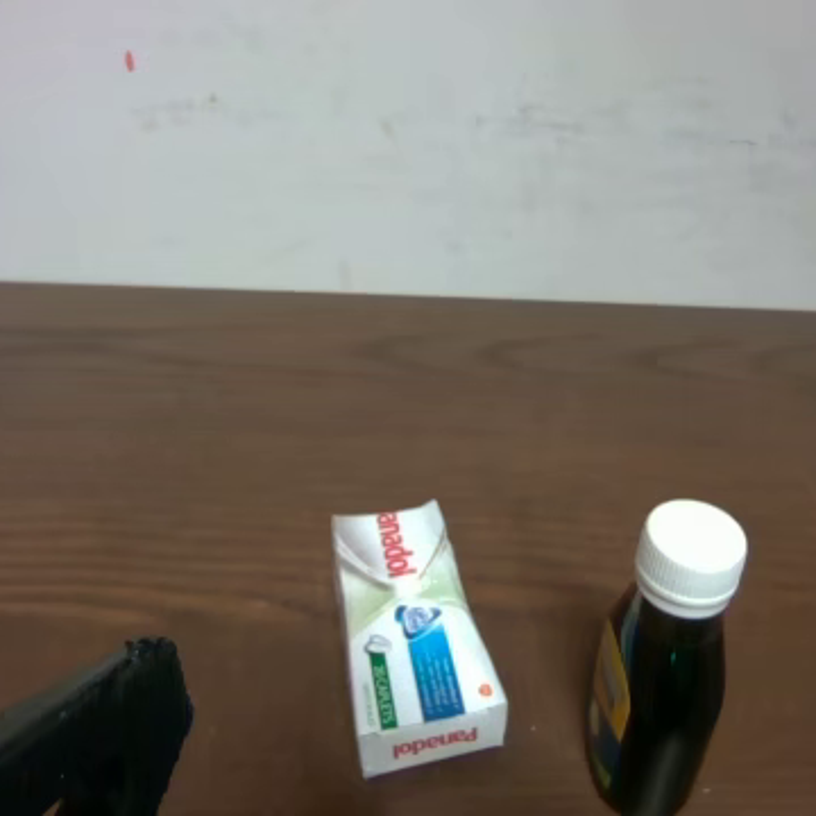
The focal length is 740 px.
Question: I'm curious how wide the white Panadol box is.
Answer: 4.7 cm

Question: Looking at this photo, what's the depth of the white Panadol box?
Answer: 24.7 cm

